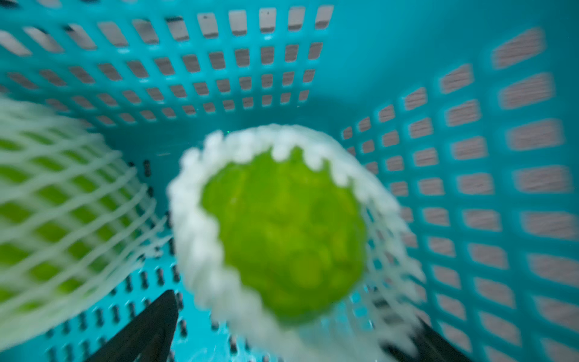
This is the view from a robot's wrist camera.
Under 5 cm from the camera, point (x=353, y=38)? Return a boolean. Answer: false
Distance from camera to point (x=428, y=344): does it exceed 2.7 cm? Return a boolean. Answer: true
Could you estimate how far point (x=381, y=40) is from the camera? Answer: approx. 7.3 cm
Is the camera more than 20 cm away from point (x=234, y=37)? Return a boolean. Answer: false
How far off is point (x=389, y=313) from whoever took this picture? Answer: approx. 8.4 cm
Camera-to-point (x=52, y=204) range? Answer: approx. 7.3 cm
